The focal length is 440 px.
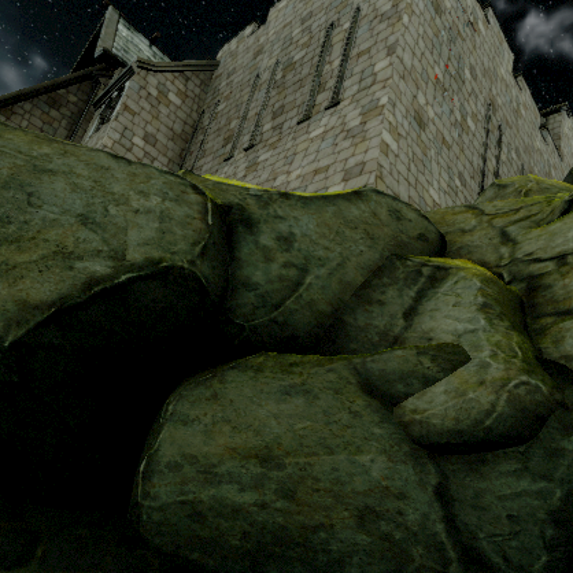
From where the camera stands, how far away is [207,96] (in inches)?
703

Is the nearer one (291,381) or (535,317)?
(291,381)

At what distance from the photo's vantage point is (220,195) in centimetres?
419

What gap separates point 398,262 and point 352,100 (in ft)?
23.6

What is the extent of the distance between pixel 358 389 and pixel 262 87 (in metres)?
13.1

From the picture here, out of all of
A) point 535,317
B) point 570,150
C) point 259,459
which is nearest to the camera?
point 259,459

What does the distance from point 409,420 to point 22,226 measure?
3.29 meters

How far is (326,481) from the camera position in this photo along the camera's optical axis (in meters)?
3.14

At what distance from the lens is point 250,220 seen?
420 cm

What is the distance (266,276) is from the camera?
413 cm

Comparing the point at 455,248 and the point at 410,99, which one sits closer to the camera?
the point at 455,248

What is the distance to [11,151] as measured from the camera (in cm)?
363

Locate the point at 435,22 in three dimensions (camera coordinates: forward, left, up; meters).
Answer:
(11.68, -3.90, 6.86)

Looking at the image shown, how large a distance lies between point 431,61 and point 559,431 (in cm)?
1077

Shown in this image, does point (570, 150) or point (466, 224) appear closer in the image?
point (466, 224)

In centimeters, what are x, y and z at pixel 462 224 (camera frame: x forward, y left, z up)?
(522, -211, 73)

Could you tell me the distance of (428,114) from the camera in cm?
1083

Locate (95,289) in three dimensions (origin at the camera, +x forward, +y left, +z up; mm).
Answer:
(3239, 1390, -34)

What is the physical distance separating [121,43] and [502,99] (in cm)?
1732

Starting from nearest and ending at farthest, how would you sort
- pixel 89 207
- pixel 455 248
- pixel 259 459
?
pixel 259 459, pixel 89 207, pixel 455 248

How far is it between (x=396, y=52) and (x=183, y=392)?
9.49 metres

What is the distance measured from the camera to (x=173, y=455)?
10.6ft

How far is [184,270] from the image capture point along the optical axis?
138 inches
